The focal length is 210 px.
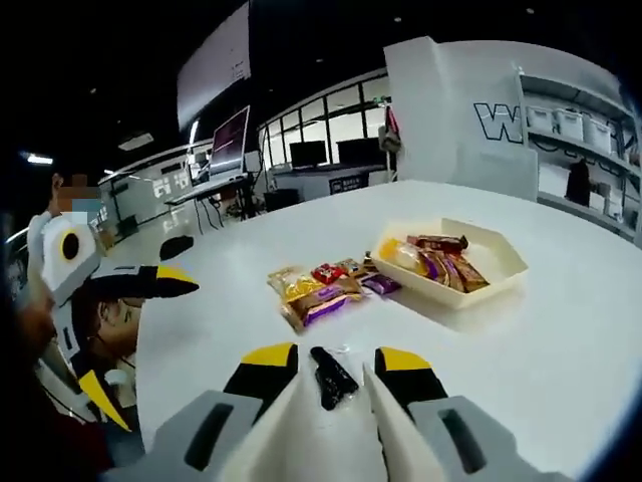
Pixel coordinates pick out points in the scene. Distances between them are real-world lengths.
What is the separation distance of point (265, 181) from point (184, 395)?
477.9 cm

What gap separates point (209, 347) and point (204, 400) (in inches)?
5.86

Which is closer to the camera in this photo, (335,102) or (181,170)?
(335,102)

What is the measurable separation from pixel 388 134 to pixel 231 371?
2.676 m

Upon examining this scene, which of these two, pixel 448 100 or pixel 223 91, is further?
pixel 448 100

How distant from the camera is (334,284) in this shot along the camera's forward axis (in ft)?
0.728

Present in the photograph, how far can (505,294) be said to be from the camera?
0.184 m

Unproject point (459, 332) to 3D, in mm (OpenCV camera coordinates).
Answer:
(114, 73, 157)

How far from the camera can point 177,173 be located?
4132mm

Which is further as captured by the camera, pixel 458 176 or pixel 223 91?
pixel 458 176

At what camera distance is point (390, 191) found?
77.6 cm

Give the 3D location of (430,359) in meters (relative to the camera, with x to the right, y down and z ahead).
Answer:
(0.077, 0.085, 0.139)

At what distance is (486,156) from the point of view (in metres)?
1.770

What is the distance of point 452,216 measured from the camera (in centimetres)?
44.6

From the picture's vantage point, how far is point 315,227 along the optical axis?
453 mm

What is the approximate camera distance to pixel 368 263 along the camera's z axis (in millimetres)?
275

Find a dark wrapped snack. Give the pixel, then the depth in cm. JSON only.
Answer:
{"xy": [332, 378], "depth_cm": 12.7}

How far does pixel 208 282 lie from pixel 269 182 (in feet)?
15.006

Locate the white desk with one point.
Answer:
(562,351)
